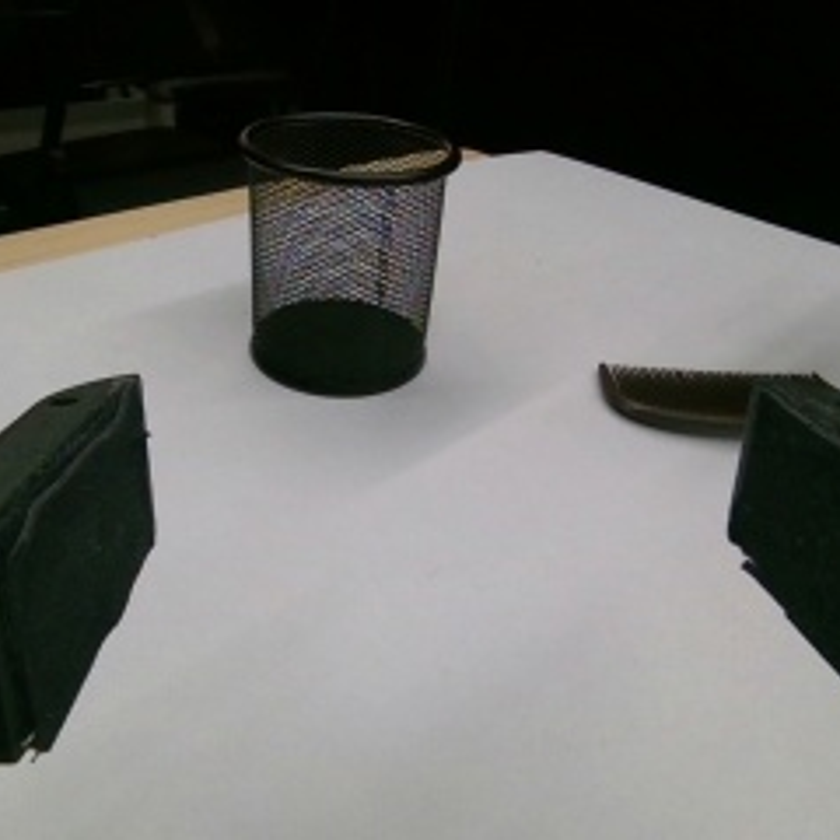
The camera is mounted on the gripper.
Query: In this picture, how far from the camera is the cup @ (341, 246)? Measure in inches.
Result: 11.6 in
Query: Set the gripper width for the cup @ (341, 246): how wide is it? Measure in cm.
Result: 7.5 cm
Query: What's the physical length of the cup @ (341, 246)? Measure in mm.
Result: 127 mm
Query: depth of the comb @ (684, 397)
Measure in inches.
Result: 13.3 in
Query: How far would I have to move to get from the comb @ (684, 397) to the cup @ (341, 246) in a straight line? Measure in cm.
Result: 16.5 cm
